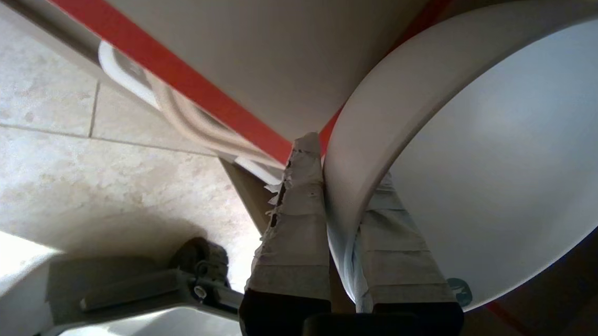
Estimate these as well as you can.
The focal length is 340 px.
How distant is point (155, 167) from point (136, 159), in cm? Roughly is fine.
4
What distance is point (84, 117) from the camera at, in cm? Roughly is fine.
54
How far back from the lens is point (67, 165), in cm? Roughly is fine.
56
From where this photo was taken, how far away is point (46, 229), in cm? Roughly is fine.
59
